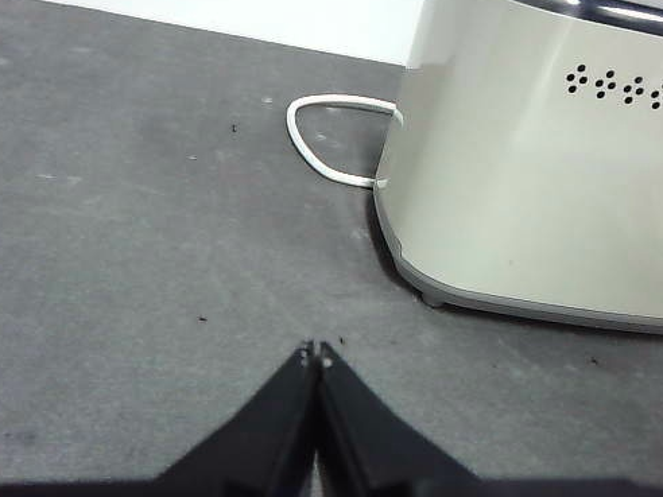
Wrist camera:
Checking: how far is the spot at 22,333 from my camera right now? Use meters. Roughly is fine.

0.28 meters.

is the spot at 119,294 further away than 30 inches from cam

No.

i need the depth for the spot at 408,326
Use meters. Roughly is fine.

0.34 meters.

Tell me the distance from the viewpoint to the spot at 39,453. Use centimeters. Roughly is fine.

23 centimeters.

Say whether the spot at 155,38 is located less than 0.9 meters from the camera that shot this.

Yes.

